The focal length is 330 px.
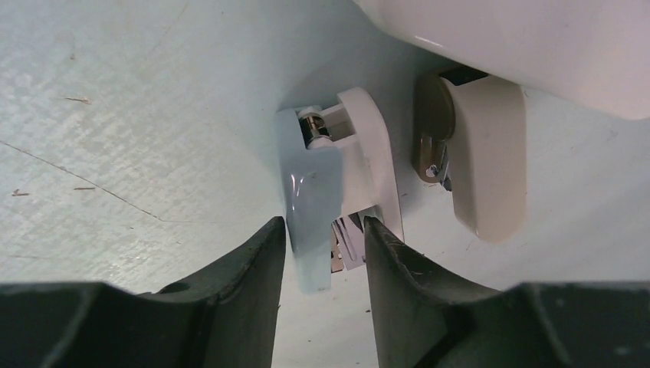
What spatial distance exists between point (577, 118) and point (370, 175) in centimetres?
12.8

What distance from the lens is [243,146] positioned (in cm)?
12.6

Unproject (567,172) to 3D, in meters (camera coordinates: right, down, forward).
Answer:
(0.154, -0.008, 0.208)

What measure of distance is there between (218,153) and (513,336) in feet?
0.37

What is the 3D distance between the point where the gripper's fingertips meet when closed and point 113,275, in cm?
10.5

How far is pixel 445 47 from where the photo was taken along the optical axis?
75mm

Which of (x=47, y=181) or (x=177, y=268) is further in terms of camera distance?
(x=177, y=268)

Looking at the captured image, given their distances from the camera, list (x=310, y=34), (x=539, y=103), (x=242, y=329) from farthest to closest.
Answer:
1. (x=539, y=103)
2. (x=310, y=34)
3. (x=242, y=329)

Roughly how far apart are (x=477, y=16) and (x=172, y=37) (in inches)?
3.12

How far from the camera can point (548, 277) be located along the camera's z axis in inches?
14.17

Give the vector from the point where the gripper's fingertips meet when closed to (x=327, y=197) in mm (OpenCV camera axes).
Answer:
(2, -13, -24)

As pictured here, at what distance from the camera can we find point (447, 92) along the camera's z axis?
0.11m

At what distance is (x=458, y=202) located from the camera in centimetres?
12.4

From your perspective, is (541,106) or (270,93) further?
(541,106)

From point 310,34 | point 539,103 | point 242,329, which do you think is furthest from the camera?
point 539,103

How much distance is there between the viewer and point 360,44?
10.9 cm

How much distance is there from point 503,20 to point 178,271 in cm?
17.2

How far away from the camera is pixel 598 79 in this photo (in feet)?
0.28

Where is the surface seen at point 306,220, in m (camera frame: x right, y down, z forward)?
(-0.008, 0.014, 0.130)

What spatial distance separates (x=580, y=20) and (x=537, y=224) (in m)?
0.22

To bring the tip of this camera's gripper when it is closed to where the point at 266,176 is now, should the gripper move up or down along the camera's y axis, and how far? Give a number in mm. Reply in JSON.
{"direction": "up", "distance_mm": 21}

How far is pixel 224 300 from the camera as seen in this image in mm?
62

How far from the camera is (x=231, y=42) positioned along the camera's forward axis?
9.8 cm

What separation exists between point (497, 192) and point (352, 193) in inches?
2.04

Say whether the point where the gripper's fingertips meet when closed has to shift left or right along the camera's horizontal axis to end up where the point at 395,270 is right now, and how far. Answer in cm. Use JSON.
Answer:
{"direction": "right", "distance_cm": 2.0}

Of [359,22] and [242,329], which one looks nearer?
[242,329]

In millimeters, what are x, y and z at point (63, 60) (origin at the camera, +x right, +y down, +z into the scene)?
(-72, -34, 89)
